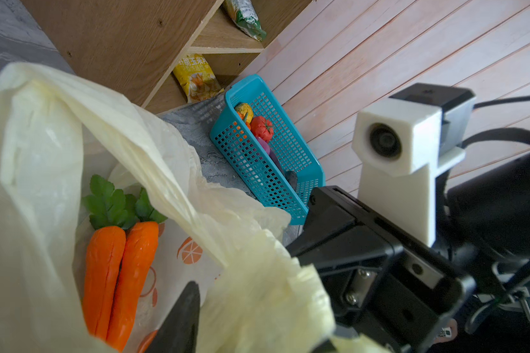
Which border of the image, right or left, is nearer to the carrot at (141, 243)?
Left

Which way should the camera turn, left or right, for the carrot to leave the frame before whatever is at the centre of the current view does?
Right

